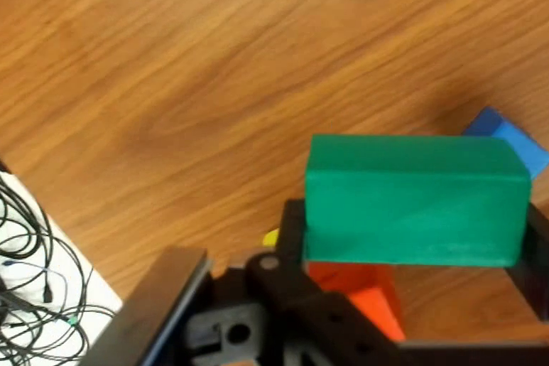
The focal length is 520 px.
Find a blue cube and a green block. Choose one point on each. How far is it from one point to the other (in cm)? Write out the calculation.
Blue cube: pixel (489, 124), depth ~ 24.0 cm
Green block: pixel (417, 199), depth ~ 14.3 cm
Gap across the image ~ 5.9 cm
Depth gap = 24.0 - 14.3 = 9.7 cm
Straight-line distance = sqrt(gap across the image**2 + depth gap**2) = sqrt(5.9**2 + 9.7**2) = 11.4 cm
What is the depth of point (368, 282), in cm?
19.5
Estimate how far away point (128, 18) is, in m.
0.248
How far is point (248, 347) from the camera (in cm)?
11.8
